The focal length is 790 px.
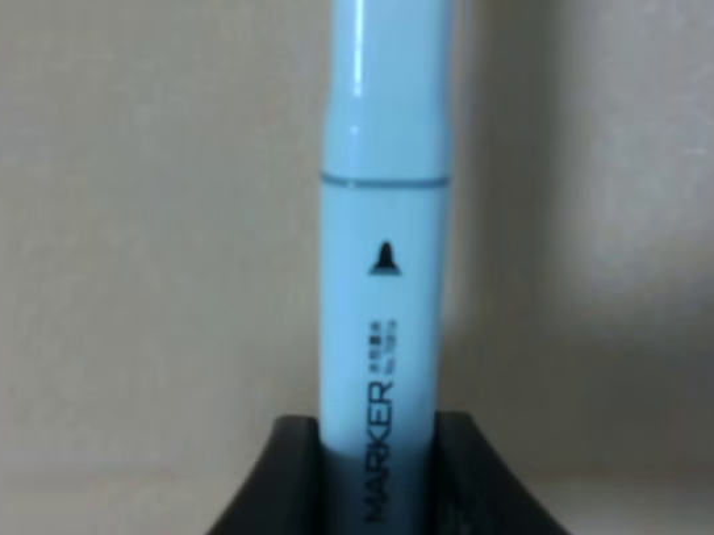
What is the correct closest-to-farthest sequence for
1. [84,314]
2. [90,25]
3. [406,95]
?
1. [406,95]
2. [90,25]
3. [84,314]

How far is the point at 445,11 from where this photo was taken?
9.1 centimetres

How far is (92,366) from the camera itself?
0.161 metres

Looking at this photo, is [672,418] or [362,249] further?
[672,418]

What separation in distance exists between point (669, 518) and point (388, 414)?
0.043m

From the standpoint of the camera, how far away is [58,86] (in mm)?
136

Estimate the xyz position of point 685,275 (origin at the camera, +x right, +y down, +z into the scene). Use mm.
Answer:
(63, 2, 154)

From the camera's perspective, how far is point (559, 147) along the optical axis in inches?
5.60

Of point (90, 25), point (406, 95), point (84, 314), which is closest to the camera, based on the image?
point (406, 95)

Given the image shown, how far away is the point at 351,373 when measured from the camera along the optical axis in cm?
10.0

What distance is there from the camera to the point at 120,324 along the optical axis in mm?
157

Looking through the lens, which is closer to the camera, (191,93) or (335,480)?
(335,480)

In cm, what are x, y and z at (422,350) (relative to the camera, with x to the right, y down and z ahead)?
(0.8, 1.0, 10.0)

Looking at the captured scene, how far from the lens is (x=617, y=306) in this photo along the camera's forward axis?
6.16 inches

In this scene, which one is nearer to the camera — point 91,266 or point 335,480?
point 335,480

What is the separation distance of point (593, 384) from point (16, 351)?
11.7 centimetres

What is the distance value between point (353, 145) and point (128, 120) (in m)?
0.061

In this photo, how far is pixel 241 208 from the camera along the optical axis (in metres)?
0.146

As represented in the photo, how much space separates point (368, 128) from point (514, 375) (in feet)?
0.281

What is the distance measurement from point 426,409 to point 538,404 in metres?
0.070

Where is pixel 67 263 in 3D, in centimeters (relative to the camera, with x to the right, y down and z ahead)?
(-5.5, -0.1, 15.1)

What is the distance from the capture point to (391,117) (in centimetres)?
9.2

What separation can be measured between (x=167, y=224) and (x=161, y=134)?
0.056ft
